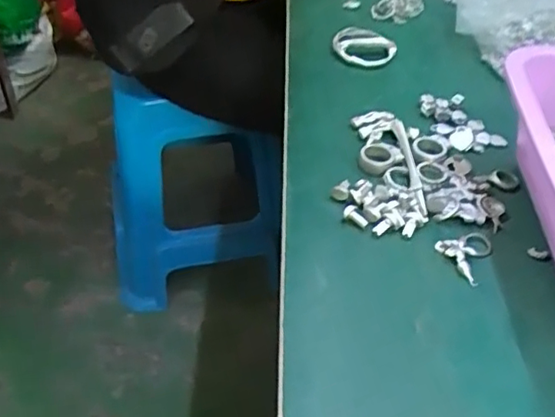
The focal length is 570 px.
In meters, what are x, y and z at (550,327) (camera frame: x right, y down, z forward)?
(0.156, 0.068, 0.325)

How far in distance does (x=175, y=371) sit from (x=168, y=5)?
673 millimetres

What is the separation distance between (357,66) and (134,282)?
2.605 feet

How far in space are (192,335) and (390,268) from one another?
34.37 inches

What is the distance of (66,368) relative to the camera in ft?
3.603

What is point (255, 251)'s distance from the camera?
1130 mm

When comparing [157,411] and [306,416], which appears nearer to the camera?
[306,416]

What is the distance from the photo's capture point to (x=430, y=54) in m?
0.555

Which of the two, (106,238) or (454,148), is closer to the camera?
(454,148)

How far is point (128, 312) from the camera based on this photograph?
1189 millimetres

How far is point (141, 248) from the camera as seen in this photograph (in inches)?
44.86

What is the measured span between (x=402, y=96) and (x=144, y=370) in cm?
83.7

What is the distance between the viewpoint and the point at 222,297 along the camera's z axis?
1172 millimetres

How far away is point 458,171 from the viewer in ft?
1.371

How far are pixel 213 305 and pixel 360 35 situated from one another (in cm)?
75.3

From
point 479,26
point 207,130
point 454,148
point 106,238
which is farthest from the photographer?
point 106,238

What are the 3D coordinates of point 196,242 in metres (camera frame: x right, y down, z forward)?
(-0.159, 0.067, 1.115)

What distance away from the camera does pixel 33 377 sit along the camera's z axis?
3.587 ft

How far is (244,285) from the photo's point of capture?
1163mm

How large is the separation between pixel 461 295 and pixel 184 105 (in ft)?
2.237

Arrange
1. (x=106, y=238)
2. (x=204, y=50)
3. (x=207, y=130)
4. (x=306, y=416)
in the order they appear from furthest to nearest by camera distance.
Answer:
(x=106, y=238) > (x=207, y=130) > (x=204, y=50) > (x=306, y=416)

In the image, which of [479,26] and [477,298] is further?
[479,26]

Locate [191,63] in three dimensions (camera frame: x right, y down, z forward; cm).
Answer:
(-13.1, -22.0, 86.3)
